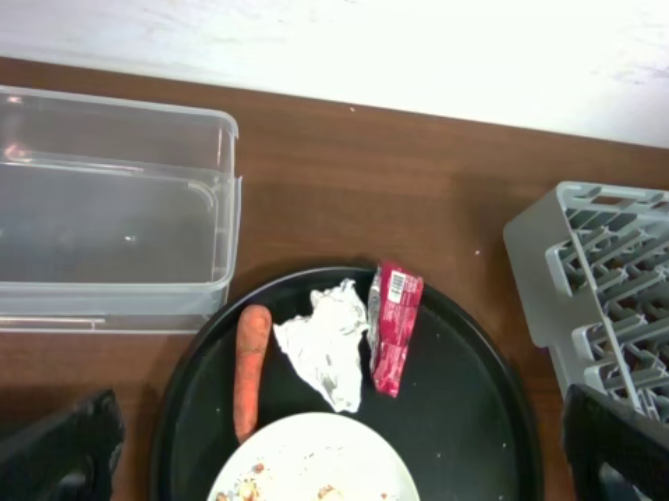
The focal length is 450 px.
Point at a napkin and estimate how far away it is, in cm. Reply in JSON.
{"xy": [332, 365], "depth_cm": 43.6}
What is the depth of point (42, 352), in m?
0.396
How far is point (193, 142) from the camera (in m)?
0.473
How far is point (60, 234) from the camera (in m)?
0.447
